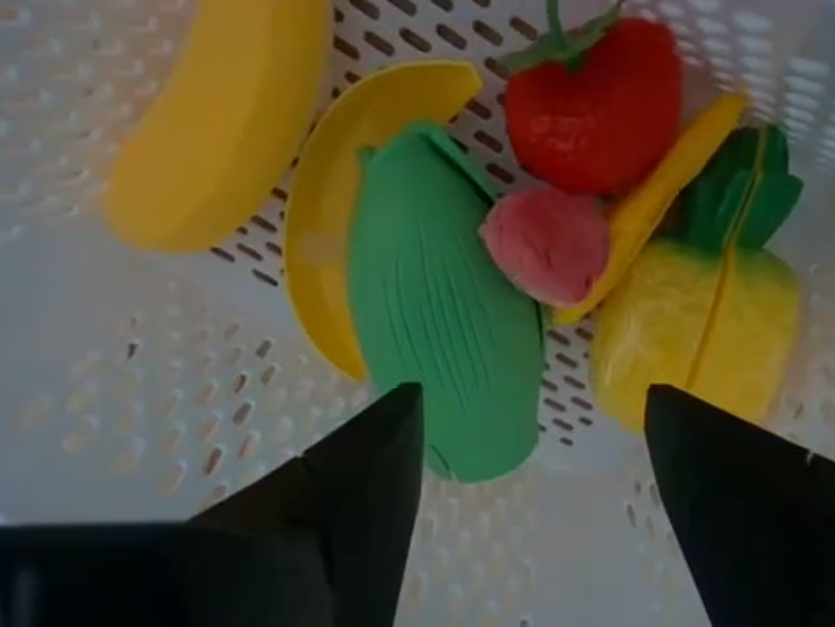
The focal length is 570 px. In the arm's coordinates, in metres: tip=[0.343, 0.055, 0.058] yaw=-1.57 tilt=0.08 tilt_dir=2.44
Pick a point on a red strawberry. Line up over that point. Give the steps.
Red strawberry: at (595, 109)
Where the gripper would land: (534, 350)
Offset right in the picture ≈ 0.012 m
Offset up in the picture ≈ 0.053 m
Picture right, in the arm's axes = (cos(yaw), sin(yaw)) = (cos(-1.57), sin(-1.57)) = (0.001, -1.000)
Picture up, in the arm's axes = (-sin(yaw), cos(yaw)) = (1.000, 0.001)
Move = offset right × picture right + offset up × picture up = 0.012 × (0.001, -1.000) + 0.053 × (1.000, 0.001) = (0.053, -0.012) m
New position = tip + move = (0.343, 0.055) + (0.053, -0.012) = (0.396, 0.043) m
Length of the move = √(0.053² + (-0.012)²) = 0.054 m
Lined up to begin with (within 0.02 m)? 0.054 ≥ 0.02, so no
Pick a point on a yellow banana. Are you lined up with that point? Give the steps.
Yellow banana: at (207, 116)
Where the gripper would land: (534, 350)
Offset right in the picture ≈ -0.072 m
Offset up in the picture ≈ 0.052 m
Picture right, in the arm's axes = (cos(yaw), sin(yaw)) = (cos(-1.57), sin(-1.57)) = (0.001, -1.000)
Picture up, in the arm's axes = (-sin(yaw), cos(yaw)) = (1.000, 0.001)
Move = offset right × picture right + offset up × picture up = -0.072 × (0.001, -1.000) + 0.052 × (1.000, 0.001) = (0.052, 0.072) m
New position = tip + move = (0.343, 0.055) + (0.052, 0.072) = (0.395, 0.127) m
Length of the move = √(0.052² + 0.072²) = 0.089 m
Lined up (within 0.02 m)? 0.089 ≥ 0.02, so no
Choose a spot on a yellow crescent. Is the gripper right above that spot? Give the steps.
Yellow crescent: at (332, 188)
Where the gripper would land: (534, 350)
Offset right in the picture ≈ -0.052 m
Offset up in the picture ≈ 0.033 m
Picture right, in the arm's axes = (cos(yaw), sin(yaw)) = (cos(-1.57), sin(-1.57)) = (0.001, -1.000)
Picture up, in the arm's axes = (-sin(yaw), cos(yaw)) = (1.000, 0.001)
Move = offset right × picture right + offset up × picture up = -0.052 × (0.001, -1.000) + 0.033 × (1.000, 0.001) = (0.033, 0.052) m
New position = tip + move = (0.343, 0.055) + (0.033, 0.052) = (0.376, 0.107) m
Length of the move = √(0.033² + 0.052²) = 0.062 m
Lined up (within 0.02 m)? 0.062 ≥ 0.02, so no
